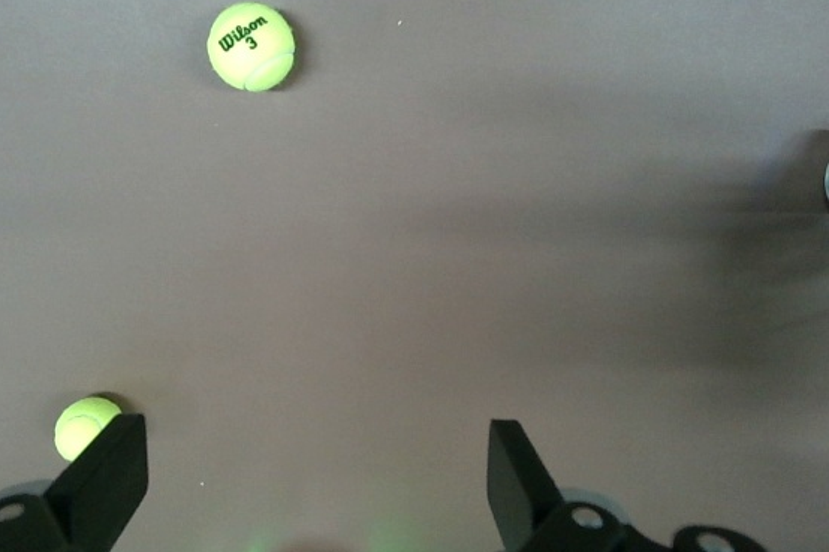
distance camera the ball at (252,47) The camera is 44.4 cm from the ball at (252,47).
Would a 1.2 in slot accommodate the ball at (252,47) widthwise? nope
